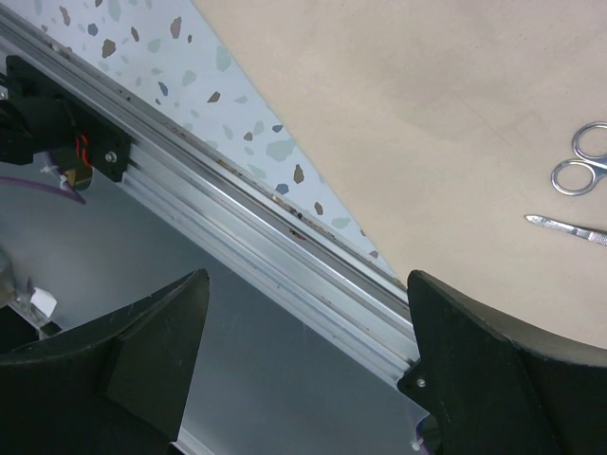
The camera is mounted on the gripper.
<question>Depth reading at the surface at (x=339, y=129) in cm? Tell me briefly.</question>
<answer>Relative to the camera, the surface at (x=339, y=129) sits at a depth of 32.5cm.</answer>
<question>Depth reading at the surface at (x=406, y=46) in cm? Tell me briefly.</question>
<answer>Relative to the camera, the surface at (x=406, y=46) sits at a depth of 27.6cm.</answer>
<question>Depth reading at the surface at (x=258, y=210) in cm? Tell me briefly.</question>
<answer>Relative to the camera, the surface at (x=258, y=210) sits at a depth of 40.5cm.</answer>
<question>Depth reading at the surface at (x=480, y=83) in cm? Tell me briefly.</question>
<answer>Relative to the camera, the surface at (x=480, y=83) sits at a depth of 26.6cm.</answer>
<question>Depth reading at the surface at (x=284, y=89) in cm? Tell me briefly.</question>
<answer>Relative to the camera, the surface at (x=284, y=89) sits at a depth of 33.1cm.</answer>
<question>Depth reading at the surface at (x=308, y=79) in cm? Tell me briefly.</question>
<answer>Relative to the camera, the surface at (x=308, y=79) sits at a depth of 31.8cm.</answer>
<question>Measure the surface at (x=480, y=83) to the surface at (x=406, y=46), straight line. Give it in cm. Tell me briefly.</question>
<answer>Taking depth into account, the surface at (x=480, y=83) and the surface at (x=406, y=46) are 6.0cm apart.</answer>
